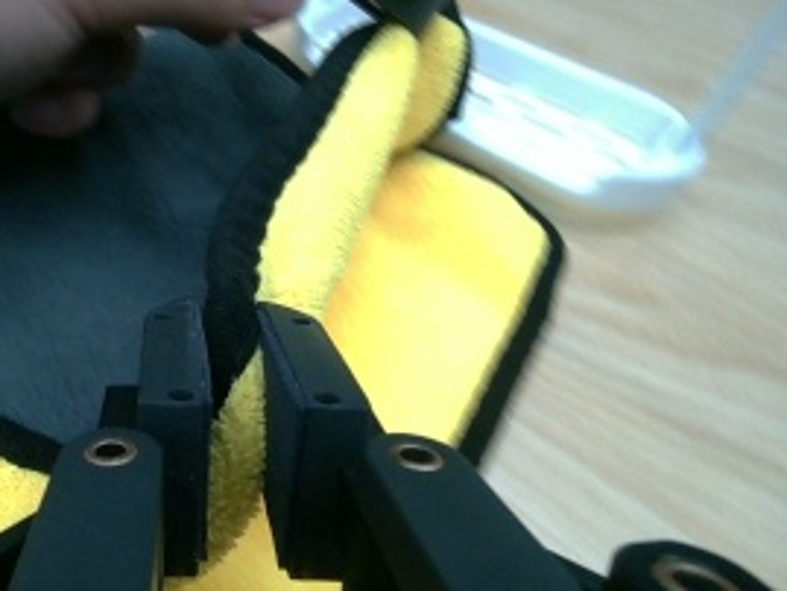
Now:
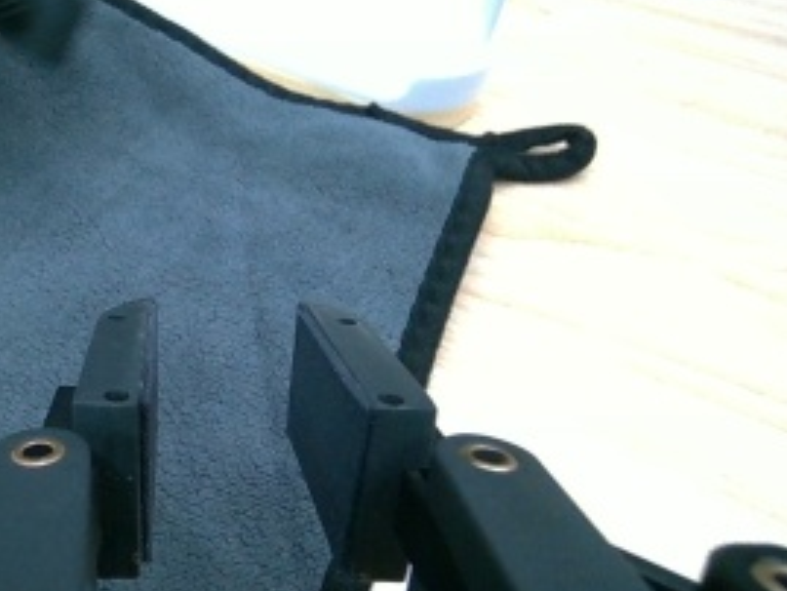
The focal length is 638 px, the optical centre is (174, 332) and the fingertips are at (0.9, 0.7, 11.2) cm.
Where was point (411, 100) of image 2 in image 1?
[601, 196]
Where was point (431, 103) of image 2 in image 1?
[623, 200]
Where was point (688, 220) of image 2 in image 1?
out of view
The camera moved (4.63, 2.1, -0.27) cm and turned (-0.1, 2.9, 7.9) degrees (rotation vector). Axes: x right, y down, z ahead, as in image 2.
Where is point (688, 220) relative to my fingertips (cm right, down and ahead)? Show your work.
Match in image 1: out of view, so can't triangulate
Estimated depth: about 21.4 cm
Right of the camera: about 17.5 cm
Down from the camera: about -3.8 cm
Offset = (right, down, depth) - fingertips = (17.5, -3.8, 21.4) - (0.9, 0.7, 11.2) = (16.6, -4.5, 10.2) cm
Would closing now pinch that exact spot? no
